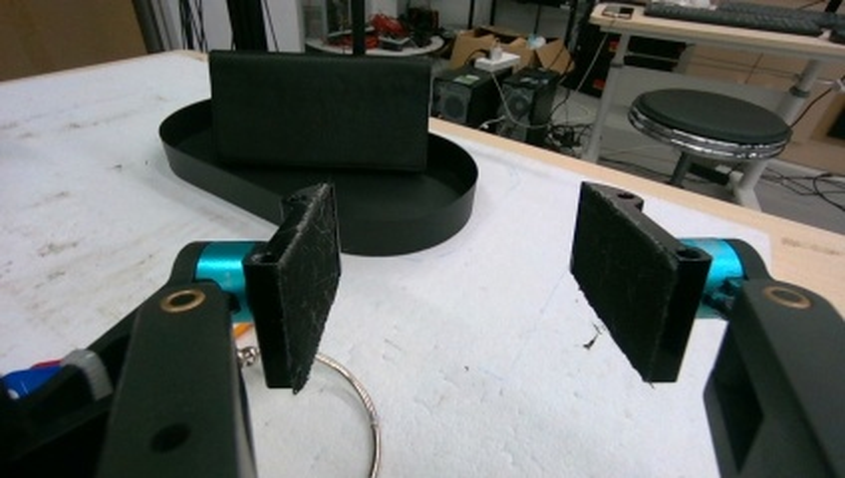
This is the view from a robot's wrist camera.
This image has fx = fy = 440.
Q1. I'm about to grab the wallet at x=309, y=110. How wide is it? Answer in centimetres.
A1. ~9.2 cm.

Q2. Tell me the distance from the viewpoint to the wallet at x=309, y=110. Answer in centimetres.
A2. ~36.7 cm.

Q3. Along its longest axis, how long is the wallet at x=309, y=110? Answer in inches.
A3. ~7.2 in.

